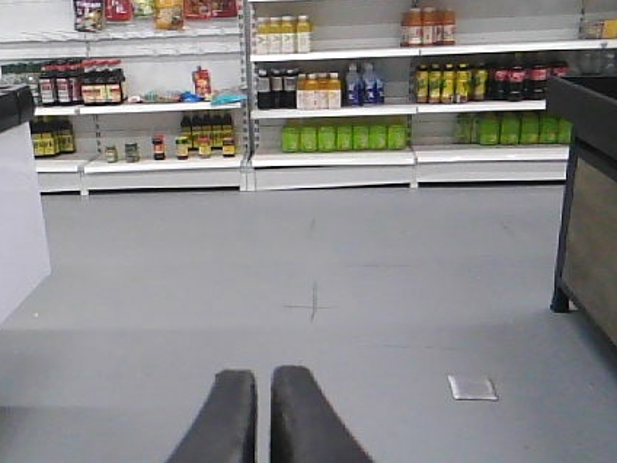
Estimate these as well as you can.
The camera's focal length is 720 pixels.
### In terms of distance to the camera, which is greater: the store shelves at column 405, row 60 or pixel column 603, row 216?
the store shelves at column 405, row 60

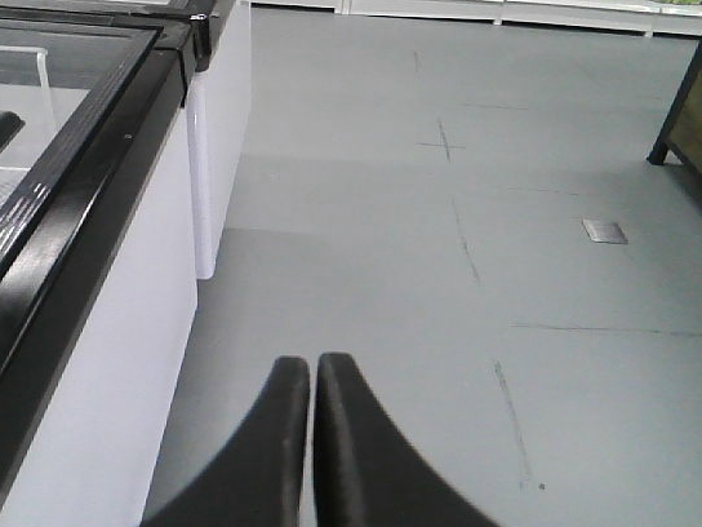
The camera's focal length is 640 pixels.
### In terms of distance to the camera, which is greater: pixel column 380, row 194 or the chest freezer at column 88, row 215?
pixel column 380, row 194

